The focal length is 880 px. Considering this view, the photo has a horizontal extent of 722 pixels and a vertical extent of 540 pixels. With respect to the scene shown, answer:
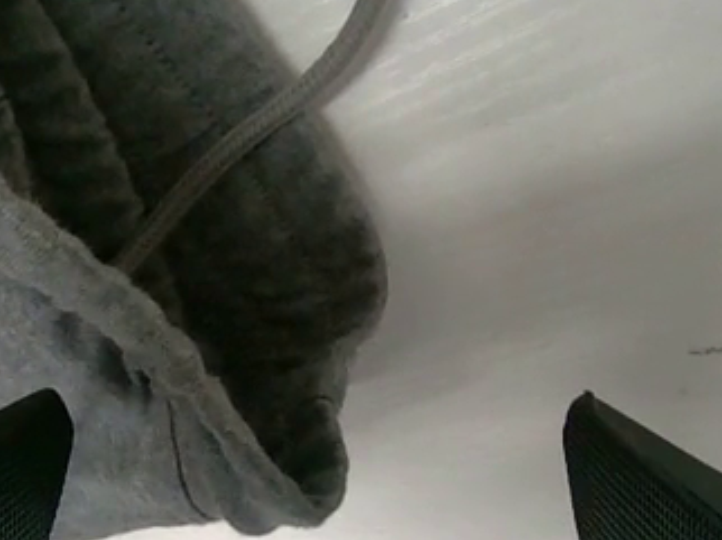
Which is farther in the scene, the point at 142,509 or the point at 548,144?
the point at 142,509

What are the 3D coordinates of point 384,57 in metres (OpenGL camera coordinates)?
(0.004, 0.040, -0.166)

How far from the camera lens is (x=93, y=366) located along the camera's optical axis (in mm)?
191

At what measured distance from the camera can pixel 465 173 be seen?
17.4 cm

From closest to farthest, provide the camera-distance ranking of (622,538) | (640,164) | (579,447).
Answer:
(622,538), (579,447), (640,164)

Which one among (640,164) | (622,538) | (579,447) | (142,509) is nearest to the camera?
(622,538)

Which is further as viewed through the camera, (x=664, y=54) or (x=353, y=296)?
(x=353, y=296)

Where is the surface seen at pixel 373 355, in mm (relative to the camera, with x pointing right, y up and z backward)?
(3, -19, -198)

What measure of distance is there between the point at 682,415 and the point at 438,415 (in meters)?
0.05

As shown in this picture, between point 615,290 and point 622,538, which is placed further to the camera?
point 615,290

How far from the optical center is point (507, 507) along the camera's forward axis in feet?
0.70

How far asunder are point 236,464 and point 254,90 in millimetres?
72

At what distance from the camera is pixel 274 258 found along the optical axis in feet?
0.61

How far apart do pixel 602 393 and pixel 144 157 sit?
0.11 m

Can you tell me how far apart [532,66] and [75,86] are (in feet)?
0.29

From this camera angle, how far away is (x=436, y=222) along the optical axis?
0.18m

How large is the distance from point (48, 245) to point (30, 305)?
0.160ft

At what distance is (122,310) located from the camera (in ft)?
0.48

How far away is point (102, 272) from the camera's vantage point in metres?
0.15

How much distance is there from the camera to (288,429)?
0.585 ft

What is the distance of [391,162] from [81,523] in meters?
0.12

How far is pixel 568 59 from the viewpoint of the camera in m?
0.16

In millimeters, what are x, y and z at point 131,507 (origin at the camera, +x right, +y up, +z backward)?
(-55, -57, -206)
